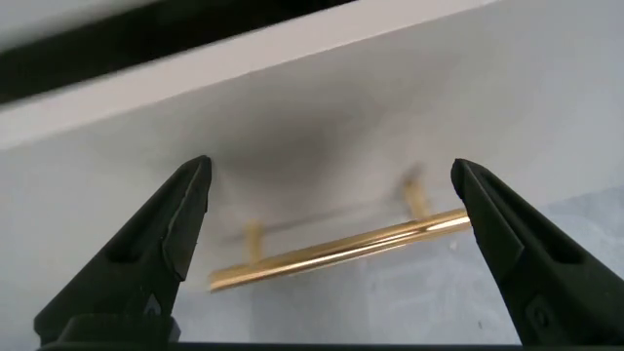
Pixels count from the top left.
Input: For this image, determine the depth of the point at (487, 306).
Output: Maybe 51 centimetres.
